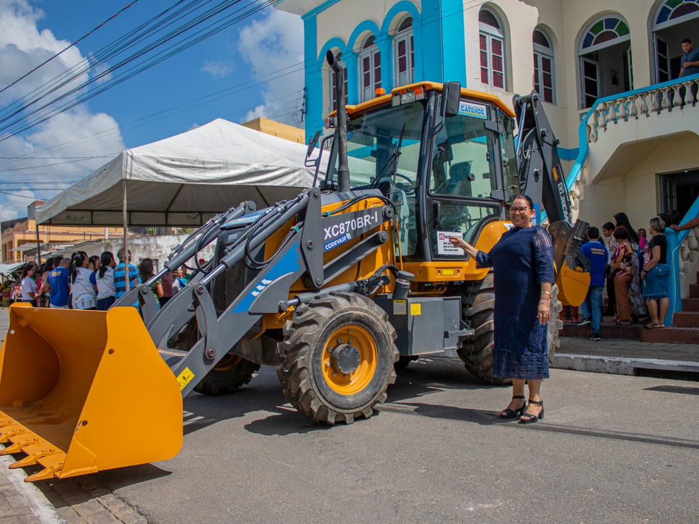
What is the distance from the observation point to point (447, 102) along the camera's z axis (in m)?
5.80

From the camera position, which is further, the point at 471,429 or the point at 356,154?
the point at 356,154

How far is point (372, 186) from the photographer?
6.48 metres

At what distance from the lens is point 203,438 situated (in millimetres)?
4942

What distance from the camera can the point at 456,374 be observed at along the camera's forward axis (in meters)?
7.49

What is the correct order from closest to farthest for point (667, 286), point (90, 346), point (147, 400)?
1. point (147, 400)
2. point (90, 346)
3. point (667, 286)

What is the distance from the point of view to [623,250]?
9.60m

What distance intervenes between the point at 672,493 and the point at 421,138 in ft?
12.7

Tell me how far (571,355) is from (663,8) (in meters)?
10.2

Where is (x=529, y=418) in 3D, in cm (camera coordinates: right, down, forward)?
(145, 126, 496)

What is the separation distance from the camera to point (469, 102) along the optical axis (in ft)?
21.3

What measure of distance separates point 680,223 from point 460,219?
613cm

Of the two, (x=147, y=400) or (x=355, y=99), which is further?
(x=355, y=99)

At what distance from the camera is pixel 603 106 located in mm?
13428

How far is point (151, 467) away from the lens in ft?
14.0

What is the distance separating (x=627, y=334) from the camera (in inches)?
368

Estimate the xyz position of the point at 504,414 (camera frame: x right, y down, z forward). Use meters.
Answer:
(1.28, 1.26, 5.10)

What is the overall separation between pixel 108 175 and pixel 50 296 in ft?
10.2

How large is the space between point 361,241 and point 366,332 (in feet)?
3.44

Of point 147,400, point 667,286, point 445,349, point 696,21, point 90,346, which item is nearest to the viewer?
point 147,400

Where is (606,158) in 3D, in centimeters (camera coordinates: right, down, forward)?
(558, -224, 1340)

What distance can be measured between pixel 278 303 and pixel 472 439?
191 centimetres

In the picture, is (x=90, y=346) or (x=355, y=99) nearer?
(x=90, y=346)
